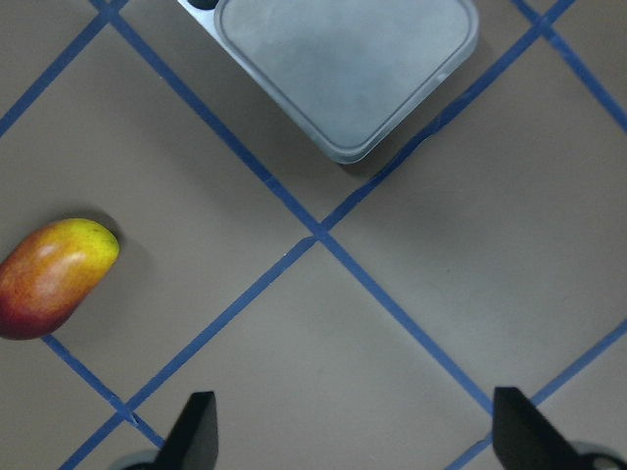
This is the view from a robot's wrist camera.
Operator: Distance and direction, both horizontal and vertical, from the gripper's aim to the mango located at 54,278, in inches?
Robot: left by 8.1 inches / up by 0.3 inches
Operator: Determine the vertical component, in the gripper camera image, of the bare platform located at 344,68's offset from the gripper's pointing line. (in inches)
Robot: up by 6.2 inches
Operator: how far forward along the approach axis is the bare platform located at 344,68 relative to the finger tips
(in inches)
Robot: about 7.2 inches
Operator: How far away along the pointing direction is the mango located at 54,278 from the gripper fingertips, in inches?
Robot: about 6.8 inches
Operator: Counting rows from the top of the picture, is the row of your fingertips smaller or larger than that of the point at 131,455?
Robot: smaller
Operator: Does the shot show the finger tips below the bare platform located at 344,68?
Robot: yes
